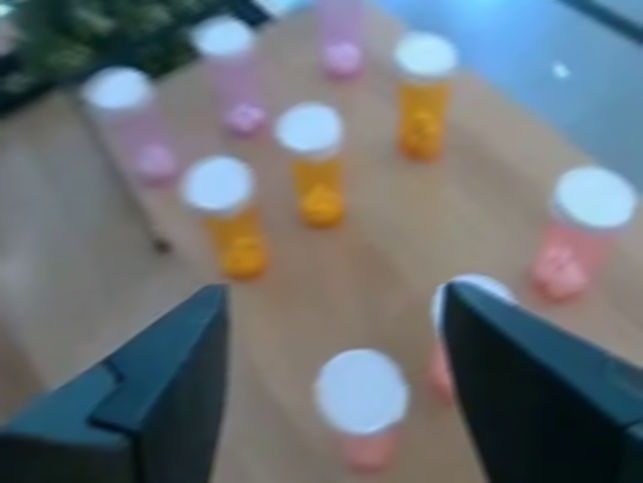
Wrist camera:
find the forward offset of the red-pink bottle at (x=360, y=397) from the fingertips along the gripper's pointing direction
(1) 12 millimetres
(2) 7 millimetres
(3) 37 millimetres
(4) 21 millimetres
3
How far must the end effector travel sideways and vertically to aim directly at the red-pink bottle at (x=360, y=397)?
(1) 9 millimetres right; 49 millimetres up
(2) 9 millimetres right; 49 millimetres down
2
